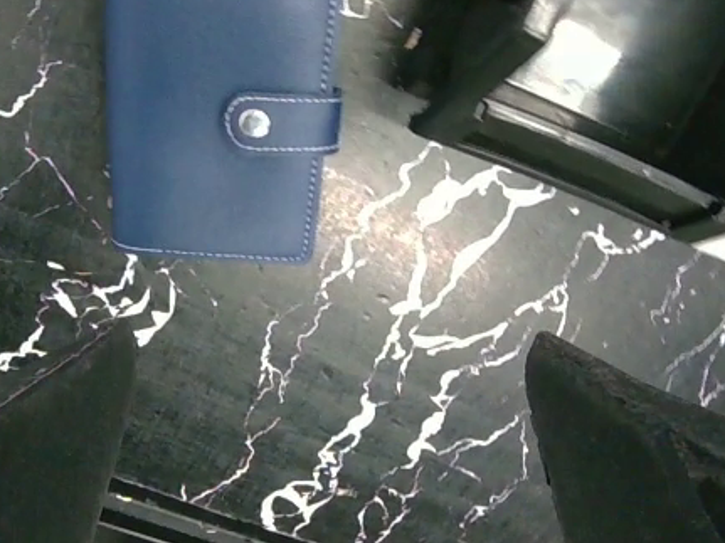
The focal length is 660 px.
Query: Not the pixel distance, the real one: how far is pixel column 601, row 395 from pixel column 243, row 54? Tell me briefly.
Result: approx 156 millimeters
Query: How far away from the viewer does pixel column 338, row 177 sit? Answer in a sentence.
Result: I'd estimate 254 millimeters.
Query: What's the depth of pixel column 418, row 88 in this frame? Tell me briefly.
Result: Around 243 millimeters.
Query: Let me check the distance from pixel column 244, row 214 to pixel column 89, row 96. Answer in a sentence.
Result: I'd say 69 millimeters.
